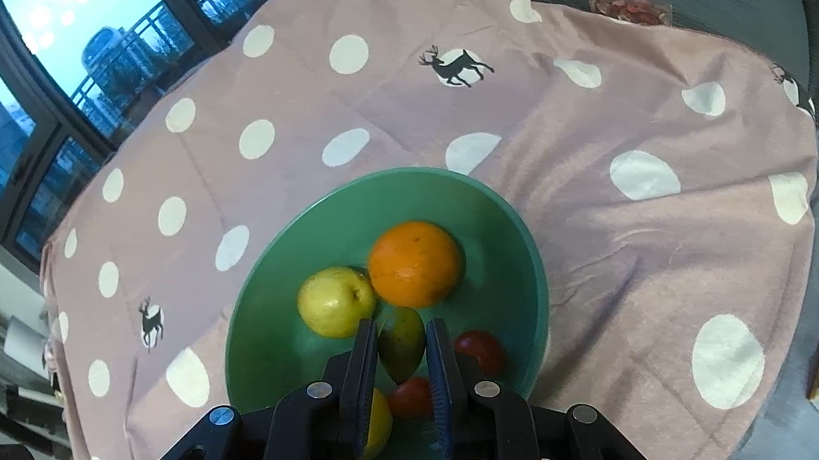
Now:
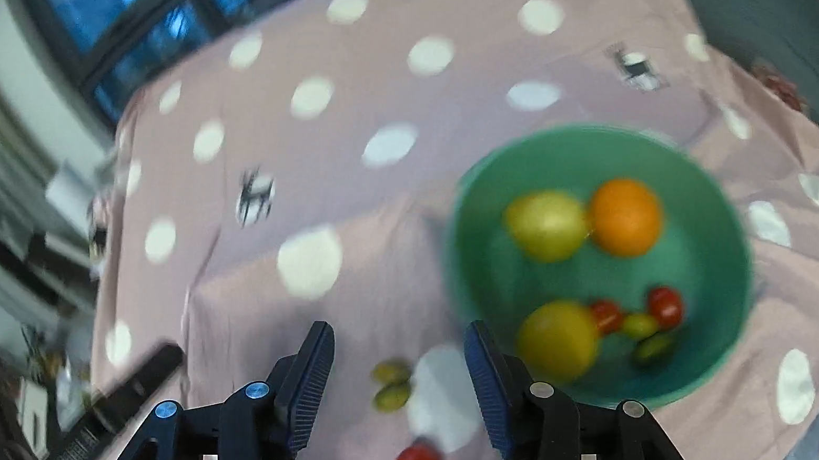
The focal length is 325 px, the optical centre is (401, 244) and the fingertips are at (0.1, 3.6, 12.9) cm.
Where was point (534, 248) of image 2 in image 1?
[323, 331]
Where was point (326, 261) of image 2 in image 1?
[198, 373]
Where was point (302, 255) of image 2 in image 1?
[182, 372]
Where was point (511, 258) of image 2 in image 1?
[318, 341]
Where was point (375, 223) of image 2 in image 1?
[217, 333]
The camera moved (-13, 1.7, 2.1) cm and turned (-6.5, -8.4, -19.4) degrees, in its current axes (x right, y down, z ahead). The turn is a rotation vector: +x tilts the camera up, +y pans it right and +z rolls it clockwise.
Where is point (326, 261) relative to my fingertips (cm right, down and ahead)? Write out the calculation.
In image 1: (198, 373)
Lens distortion: too large to triangulate
Depth by eye ≈ 29.1 cm
Right of the camera = (x − centre x) × depth / focal length = (326 − 401) × 29.1 / 325 = -6.7 cm
Down from the camera = (y − centre y) × depth / focal length = (261 − 244) × 29.1 / 325 = 1.5 cm
From the fingertips = (right, down, depth) − fingertips = (-6.7, 1.5, 29.1) − (0.1, 3.6, 12.9) = (-6.8, -2.1, 16.2) cm
If I closed now, would that point be between the fingertips? no
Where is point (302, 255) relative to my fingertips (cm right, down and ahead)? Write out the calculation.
In image 1: (182, 372)
Lens distortion: too large to triangulate
Depth by eye ≈ 29.6 cm
Right of the camera ≈ -9.3 cm
Down from the camera ≈ 1.1 cm
From the fingertips = (right, down, depth) − fingertips = (-9.3, 1.1, 29.6) − (0.1, 3.6, 12.9) = (-9.4, -2.5, 16.7) cm
If I closed now, would that point be between the fingertips? no
